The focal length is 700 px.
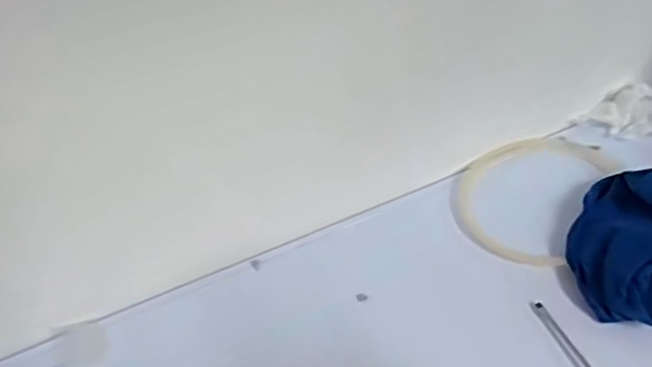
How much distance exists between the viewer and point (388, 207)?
2.575ft

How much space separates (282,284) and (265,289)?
1.8 centimetres

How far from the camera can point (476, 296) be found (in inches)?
27.78

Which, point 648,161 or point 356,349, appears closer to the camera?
point 356,349

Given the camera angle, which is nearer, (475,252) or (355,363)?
(355,363)

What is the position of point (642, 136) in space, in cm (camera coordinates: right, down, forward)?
(39.1, -5.8, 83.5)

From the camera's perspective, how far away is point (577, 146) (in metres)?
0.836

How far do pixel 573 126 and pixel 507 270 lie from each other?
0.245 metres

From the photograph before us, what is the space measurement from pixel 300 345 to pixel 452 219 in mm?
221

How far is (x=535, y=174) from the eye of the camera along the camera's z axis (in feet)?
2.634

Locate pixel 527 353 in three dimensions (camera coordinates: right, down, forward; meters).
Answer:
(0.196, 0.164, 0.667)

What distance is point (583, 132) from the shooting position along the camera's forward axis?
0.851 metres

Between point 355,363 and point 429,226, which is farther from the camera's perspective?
point 429,226

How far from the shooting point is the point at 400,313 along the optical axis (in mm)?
694

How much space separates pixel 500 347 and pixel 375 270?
0.148m

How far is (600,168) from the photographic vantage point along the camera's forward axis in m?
0.817

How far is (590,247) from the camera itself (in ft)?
2.293

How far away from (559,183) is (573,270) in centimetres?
12.8

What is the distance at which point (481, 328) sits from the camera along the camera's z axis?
0.682 metres

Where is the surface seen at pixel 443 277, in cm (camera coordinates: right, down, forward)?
(12.2, 9.7, 71.8)

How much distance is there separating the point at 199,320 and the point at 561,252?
38.3 cm
